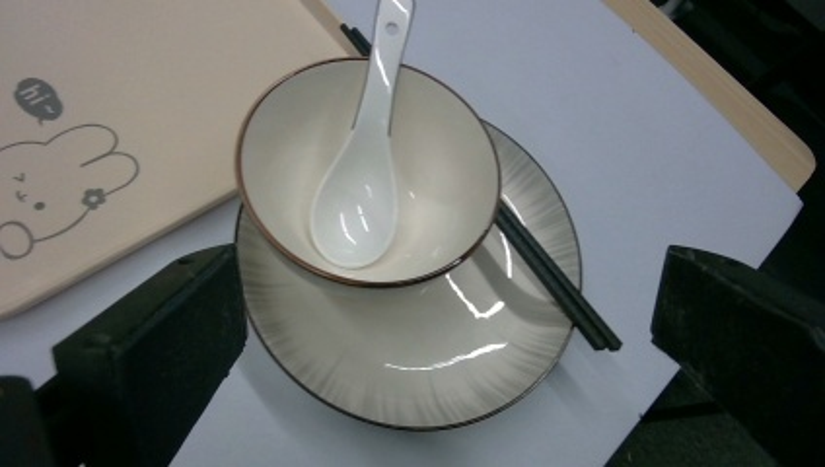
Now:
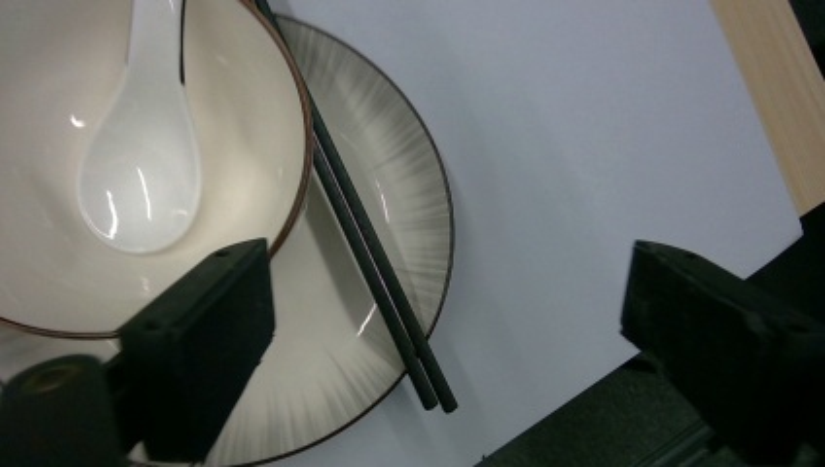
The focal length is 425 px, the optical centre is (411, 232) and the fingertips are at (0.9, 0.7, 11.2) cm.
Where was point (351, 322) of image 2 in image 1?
[510, 309]
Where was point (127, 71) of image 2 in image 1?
[352, 133]
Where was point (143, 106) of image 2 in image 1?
[359, 158]
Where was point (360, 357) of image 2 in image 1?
[529, 332]
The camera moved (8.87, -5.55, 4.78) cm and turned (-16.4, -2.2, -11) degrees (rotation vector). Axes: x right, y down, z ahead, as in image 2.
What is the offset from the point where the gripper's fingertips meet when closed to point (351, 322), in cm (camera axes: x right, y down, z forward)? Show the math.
Match in image 1: (510, 309)
Lens distortion: small
With the camera's turn undone = (510, 309) rotated by (16.4, 2.2, 11) degrees = (521, 206)
Shift in x = 521 - 351 = 170 px
Pixels from centre = 521 - 411 = 110 px
Depth = (focal length * move right - pixels from centre * move ahead) / shift = (425 * 8.87 - 110 * 4.78) / 170 = (3769.75 - 525.8) / 170 = 3243.95 / 170 = 19.1 cm
Right of the camera = (x - centre x) * depth / focal length = (351 - 411) * 19.1 / 425 = -2.7 cm
Down from the camera = (y - centre y) * depth / focal length = (322 - 232) * 19.1 / 425 = 4.0 cm
Offset = (right, down, depth) - fingertips = (-2.7, 4.0, 19.1) - (0.9, 0.7, 11.2) = (-3.6, 3.3, 7.9) cm
Between the fingers? no
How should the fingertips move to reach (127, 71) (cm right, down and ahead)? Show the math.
Match in image 1: (352, 133)
Lens distortion: small
With the camera's turn undone = (352, 133) rotated by (16.4, 2.2, 11) degrees = (397, -17)
Shift in x = 397 - 127 = 270 px
Pixels from centre = 397 - 411 = -14 px
Depth = (focal length * move right - pixels from centre * move ahead) / shift = (425 * 8.87 - (-14) * 4.78) / 270 = (3769.75 - (-66.92)) / 270 = 3836.67 / 270 = 14.2 cm
Right of the camera ~ -9.6 cm
Down from the camera ~ -5.5 cm
Offset = (right, down, depth) - fingertips = (-9.6, -5.5, 14.2) - (0.9, 0.7, 11.2) = (-10.5, -6.2, 3.0) cm
Between the fingers? no
